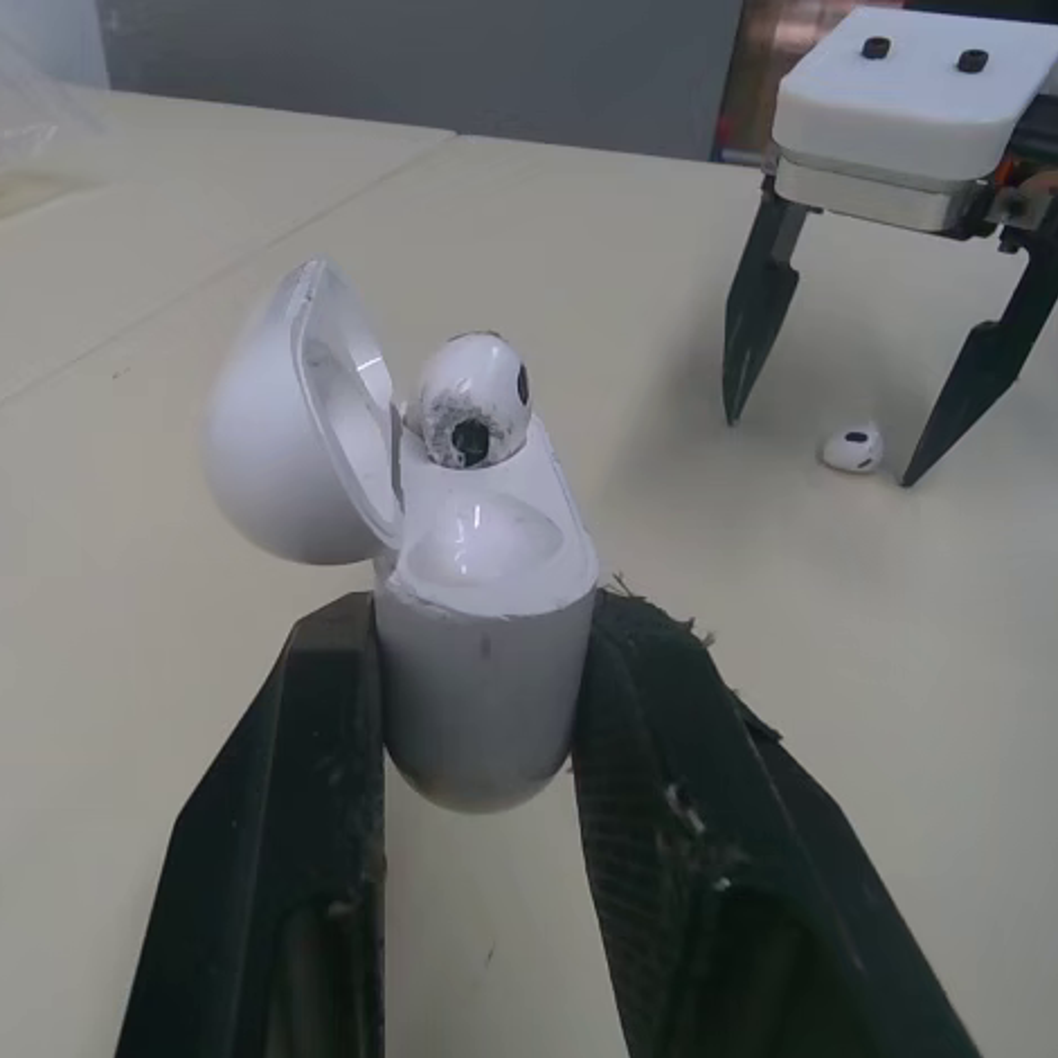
(1) If a visual-servo error is the earbud located at x=473, y=406's pixel position minus the lid located at x=302, y=471's, does the x part of that error point right or left?
(a) left
(b) right
Solution: (b) right
(2) True or false: from the camera, it is false that the earbud located at x=473, y=406 is right of the lid located at x=302, y=471?
(a) true
(b) false
Solution: (b) false
